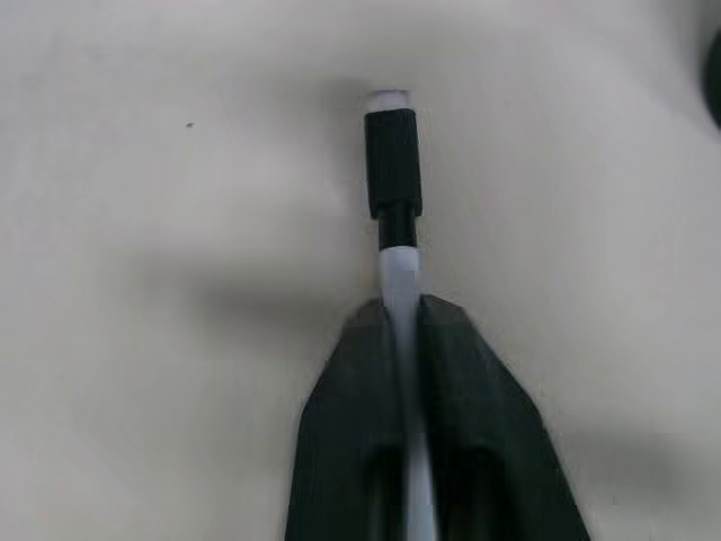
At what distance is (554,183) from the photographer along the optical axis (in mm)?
107

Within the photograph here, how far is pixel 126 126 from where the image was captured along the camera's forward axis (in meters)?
0.120

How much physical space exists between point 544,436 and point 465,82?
3.50 inches

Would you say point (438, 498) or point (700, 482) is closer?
point (438, 498)

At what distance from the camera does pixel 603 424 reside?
0.308 feet

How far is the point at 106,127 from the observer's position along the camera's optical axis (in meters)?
0.121

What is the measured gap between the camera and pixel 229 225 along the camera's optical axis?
0.110m

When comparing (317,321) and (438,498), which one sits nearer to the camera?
(438,498)

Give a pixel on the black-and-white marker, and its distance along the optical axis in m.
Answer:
[394, 186], 0.098 m

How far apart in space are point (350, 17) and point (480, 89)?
0.041 m

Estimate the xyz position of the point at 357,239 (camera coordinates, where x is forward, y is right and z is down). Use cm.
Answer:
(10.5, 0.0, -0.8)

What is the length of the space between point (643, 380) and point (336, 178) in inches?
3.29

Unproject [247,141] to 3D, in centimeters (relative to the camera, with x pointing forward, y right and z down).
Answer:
(11.5, -2.9, -3.4)

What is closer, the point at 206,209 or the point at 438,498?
the point at 438,498

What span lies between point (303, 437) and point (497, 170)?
78mm

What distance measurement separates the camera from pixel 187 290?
0.351 feet

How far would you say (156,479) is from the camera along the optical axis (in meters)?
0.096

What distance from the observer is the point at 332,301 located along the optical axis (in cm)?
10.2
